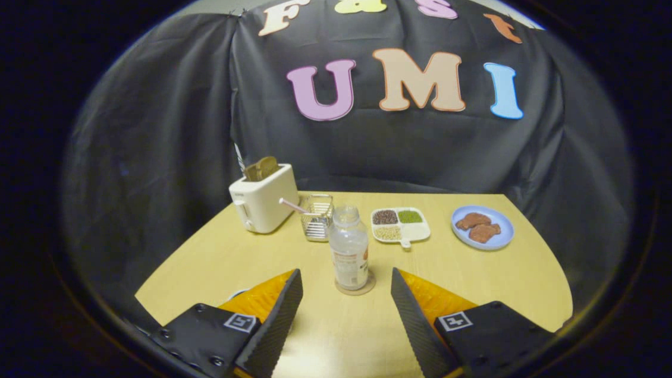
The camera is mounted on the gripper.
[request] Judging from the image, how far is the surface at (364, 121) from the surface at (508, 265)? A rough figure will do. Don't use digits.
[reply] Seventy-three centimetres.
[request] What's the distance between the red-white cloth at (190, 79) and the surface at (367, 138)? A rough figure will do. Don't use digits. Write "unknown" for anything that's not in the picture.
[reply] unknown
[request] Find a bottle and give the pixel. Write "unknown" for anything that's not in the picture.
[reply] (349, 250)
